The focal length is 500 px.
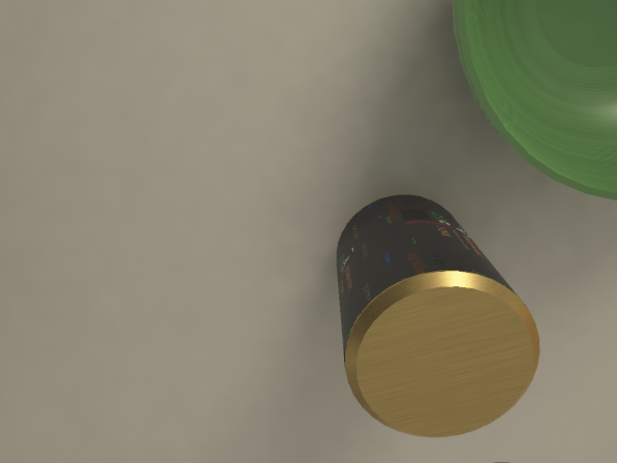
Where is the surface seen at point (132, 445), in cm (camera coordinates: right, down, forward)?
(-11.9, 14.5, 34.1)

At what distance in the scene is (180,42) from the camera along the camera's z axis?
253 mm

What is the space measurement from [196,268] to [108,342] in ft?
0.257

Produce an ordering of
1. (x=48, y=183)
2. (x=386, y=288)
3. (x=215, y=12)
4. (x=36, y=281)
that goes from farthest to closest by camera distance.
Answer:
(x=36, y=281)
(x=48, y=183)
(x=215, y=12)
(x=386, y=288)

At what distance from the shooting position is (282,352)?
314mm

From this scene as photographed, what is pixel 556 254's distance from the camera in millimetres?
288

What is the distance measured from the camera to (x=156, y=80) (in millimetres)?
260

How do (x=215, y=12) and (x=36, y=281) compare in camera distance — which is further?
(x=36, y=281)

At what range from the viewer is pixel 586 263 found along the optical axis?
0.950ft

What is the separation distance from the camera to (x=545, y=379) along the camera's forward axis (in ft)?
1.041

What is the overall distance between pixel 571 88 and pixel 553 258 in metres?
0.097

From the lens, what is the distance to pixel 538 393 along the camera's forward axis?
1.053 feet

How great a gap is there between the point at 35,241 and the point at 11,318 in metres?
0.056

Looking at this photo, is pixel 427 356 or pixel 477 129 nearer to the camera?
pixel 427 356

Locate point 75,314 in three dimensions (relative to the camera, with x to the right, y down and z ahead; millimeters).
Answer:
(-142, 51, 308)

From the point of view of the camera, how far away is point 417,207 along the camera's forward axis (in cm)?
25.1

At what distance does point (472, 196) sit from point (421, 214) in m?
0.055
